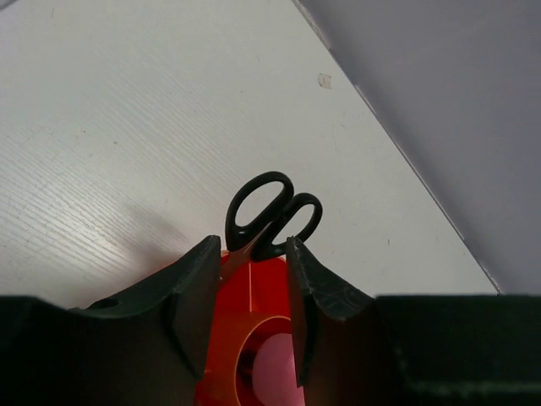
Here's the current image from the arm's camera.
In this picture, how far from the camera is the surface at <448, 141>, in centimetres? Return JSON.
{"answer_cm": 57.2}
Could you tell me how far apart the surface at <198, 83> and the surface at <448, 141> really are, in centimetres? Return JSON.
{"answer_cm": 45.3}
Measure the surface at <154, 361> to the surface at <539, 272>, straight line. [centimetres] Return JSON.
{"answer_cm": 96.2}
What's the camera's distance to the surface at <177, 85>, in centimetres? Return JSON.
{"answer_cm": 32.3}
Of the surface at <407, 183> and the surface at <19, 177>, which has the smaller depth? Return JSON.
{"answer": "surface at <19, 177>"}
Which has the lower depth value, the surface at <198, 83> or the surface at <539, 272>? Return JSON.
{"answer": "surface at <198, 83>"}
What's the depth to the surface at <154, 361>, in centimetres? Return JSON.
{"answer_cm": 6.6}
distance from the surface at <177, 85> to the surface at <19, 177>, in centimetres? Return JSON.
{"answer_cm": 16.1}
